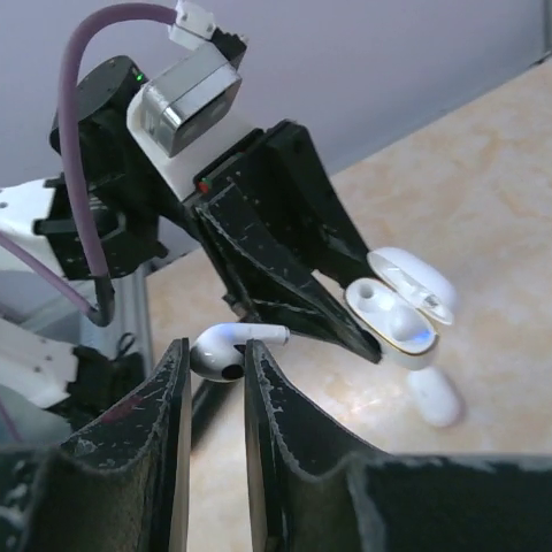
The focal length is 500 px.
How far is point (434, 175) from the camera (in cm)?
67.2
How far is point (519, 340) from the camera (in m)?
0.507
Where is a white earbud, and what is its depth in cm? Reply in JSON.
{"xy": [216, 359], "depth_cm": 14.3}
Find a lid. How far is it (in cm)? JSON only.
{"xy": [403, 270], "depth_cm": 23.1}
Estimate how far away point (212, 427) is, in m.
0.627
